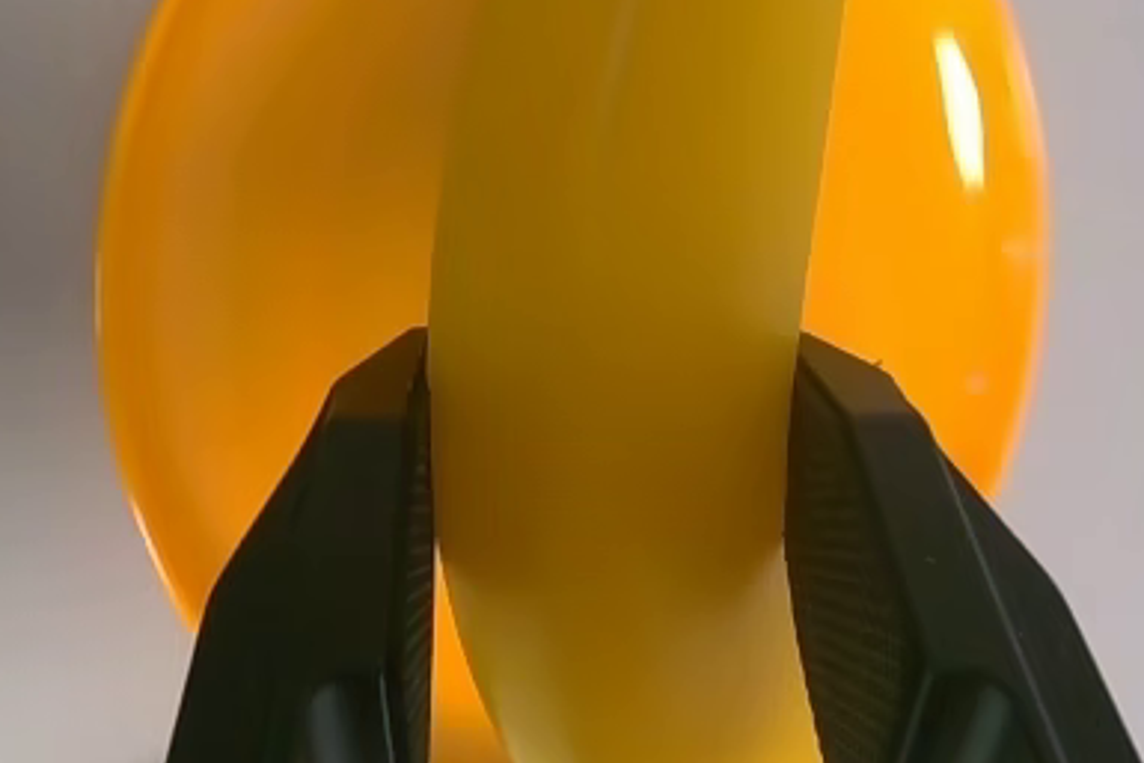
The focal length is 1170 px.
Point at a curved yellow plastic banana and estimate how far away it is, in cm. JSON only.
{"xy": [634, 149], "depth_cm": 10.3}
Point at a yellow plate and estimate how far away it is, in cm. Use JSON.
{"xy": [271, 188], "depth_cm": 18.6}
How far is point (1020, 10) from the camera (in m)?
0.260
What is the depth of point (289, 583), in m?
0.086
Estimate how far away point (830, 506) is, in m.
0.103
